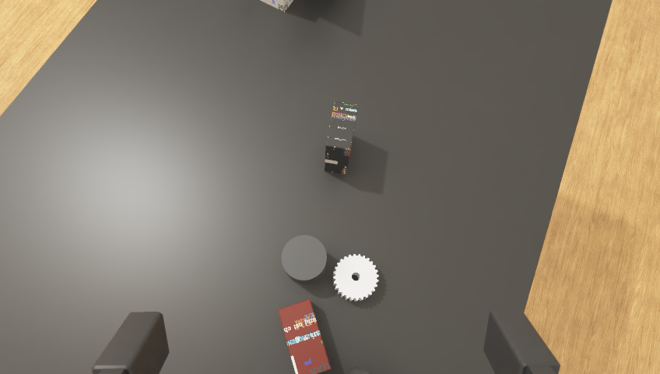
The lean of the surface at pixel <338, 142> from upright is 90 degrees.
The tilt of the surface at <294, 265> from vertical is 90 degrees.
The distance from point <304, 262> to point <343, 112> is 0.15 metres.
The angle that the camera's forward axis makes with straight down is 19 degrees.
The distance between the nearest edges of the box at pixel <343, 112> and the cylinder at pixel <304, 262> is 0.08 metres.
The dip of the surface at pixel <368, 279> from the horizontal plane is 0 degrees.
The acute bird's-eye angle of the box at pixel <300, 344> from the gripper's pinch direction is 72 degrees.
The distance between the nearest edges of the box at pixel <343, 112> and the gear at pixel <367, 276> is 0.09 metres.
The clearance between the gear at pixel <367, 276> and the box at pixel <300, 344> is 0.03 metres.
